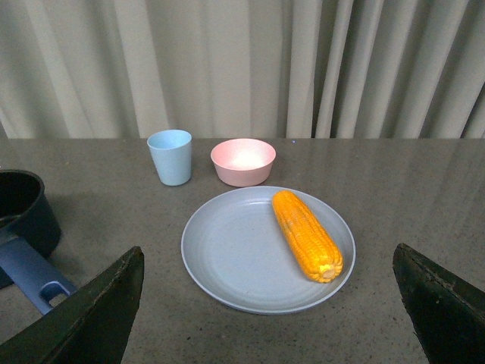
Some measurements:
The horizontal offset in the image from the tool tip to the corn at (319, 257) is 8 centimetres to the right.
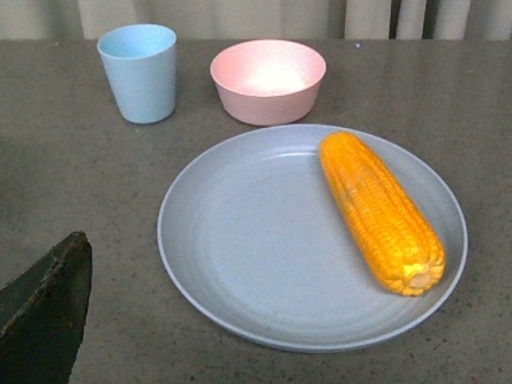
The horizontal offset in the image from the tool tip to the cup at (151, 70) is 12 centimetres to the left.
